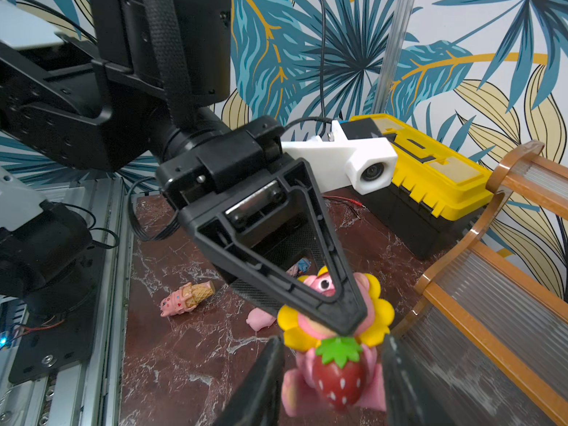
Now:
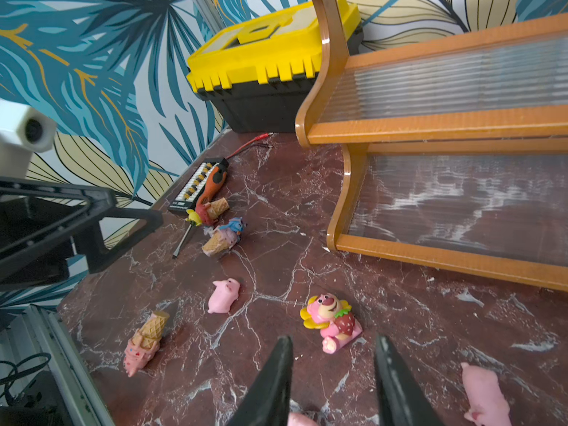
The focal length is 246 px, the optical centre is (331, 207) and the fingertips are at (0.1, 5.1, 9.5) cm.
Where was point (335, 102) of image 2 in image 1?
[449, 267]
